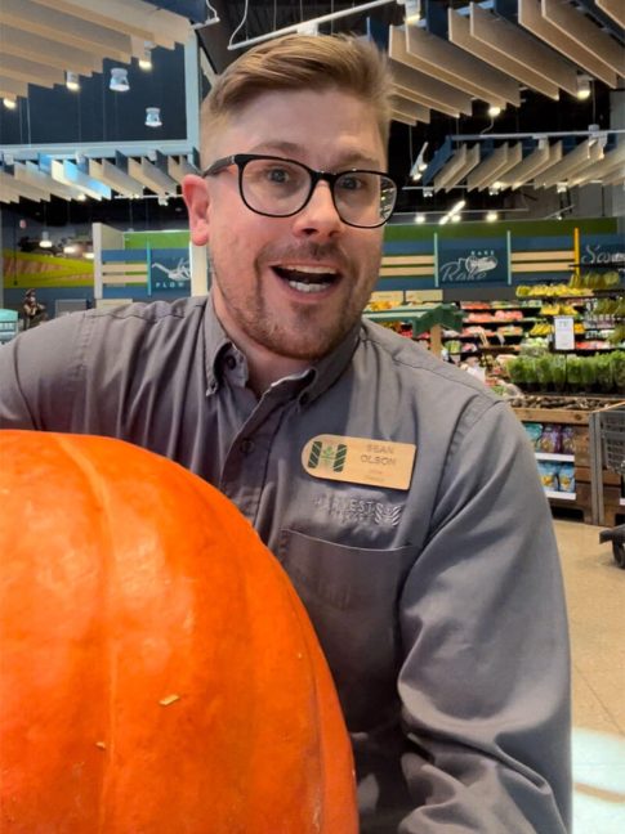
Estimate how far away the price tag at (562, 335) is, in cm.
754.3
